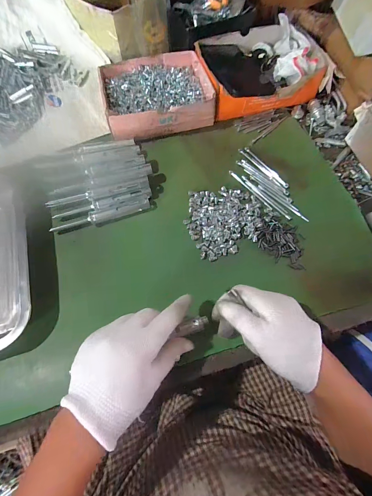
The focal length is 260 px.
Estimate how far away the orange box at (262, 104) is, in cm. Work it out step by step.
Opposite edges: (214, 90), (324, 66)
Actual span ≈ 19.8 cm
Span in the image = √((324 − 214)² + (90 − 66)²) = 113 px
Distance from the camera = focal length × actual span ÷ span in the image = 260 × 19.8 ÷ 113 = 45.6 cm
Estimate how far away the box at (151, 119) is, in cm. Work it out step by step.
Opposite edges: (104, 106), (211, 84)
Actual span ≈ 19.0 cm
Span in the image = √((211 − 104)² + (106 − 84)²) = 109 px
Distance from the camera = focal length × actual span ÷ span in the image = 260 × 19.0 ÷ 109 = 45.3 cm
